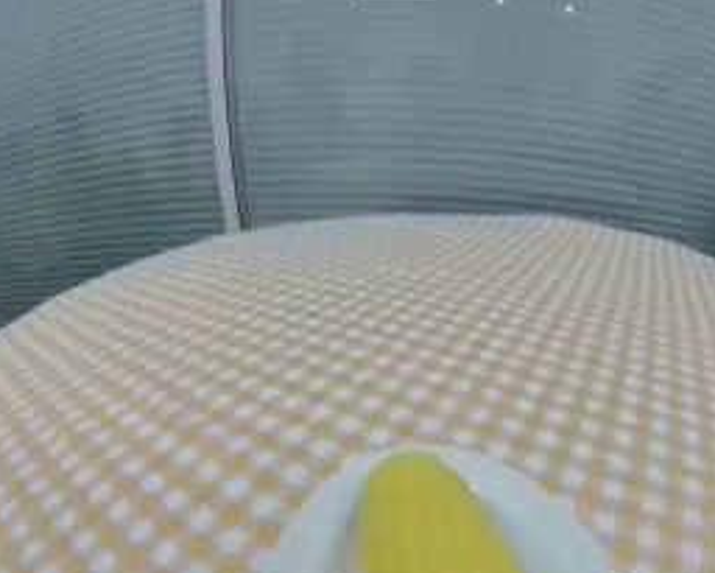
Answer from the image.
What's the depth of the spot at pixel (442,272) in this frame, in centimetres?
41 cm.

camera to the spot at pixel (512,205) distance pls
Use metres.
0.75 m.

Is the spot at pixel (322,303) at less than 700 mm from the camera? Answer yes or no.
Yes.

